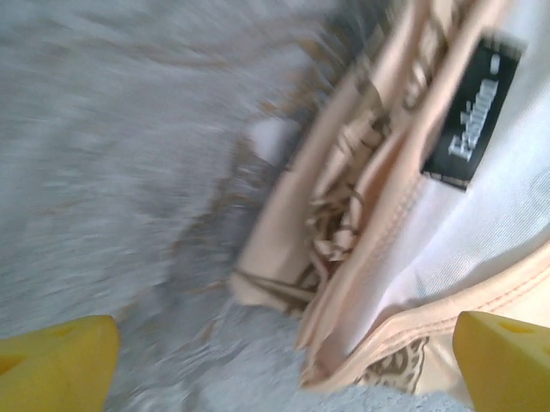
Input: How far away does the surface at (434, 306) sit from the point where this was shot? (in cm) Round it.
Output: 12
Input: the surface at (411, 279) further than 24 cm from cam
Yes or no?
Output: no
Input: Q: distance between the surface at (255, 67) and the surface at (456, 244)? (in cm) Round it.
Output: 10
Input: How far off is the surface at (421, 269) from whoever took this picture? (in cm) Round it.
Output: 12
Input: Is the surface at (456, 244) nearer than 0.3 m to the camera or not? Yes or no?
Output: yes
